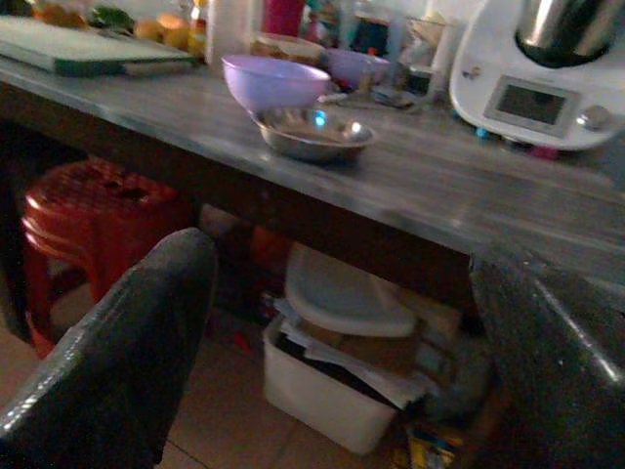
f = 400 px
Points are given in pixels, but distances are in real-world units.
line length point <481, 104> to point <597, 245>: 0.39 m
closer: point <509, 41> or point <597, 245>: point <597, 245>
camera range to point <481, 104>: 0.67 m
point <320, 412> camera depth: 0.85 m
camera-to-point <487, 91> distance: 0.67 m
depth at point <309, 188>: 0.39 m
